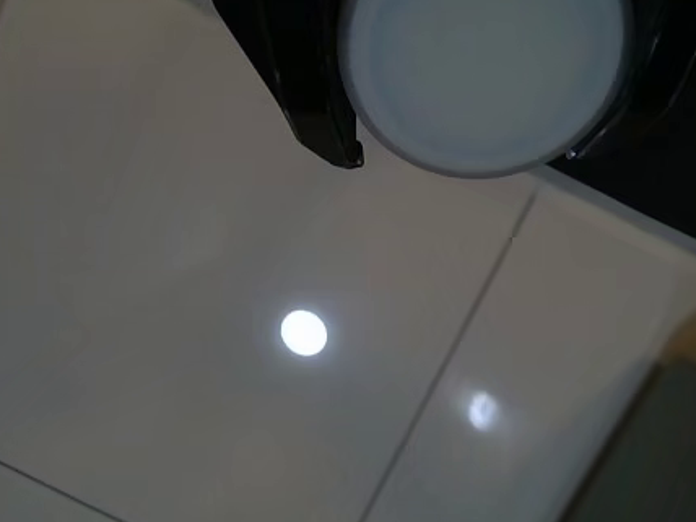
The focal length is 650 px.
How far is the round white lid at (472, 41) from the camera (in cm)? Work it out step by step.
Physical span ≈ 3.2 cm
Edges: (343, 41), (625, 41)
Span in pixels = 625 − 343 = 282 px
Depth = focal length × physical span ÷ span in pixels = 650 × 3.2 ÷ 282 = 7.4 cm
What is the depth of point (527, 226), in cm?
70.9
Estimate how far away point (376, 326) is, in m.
0.736
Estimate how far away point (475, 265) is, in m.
0.719
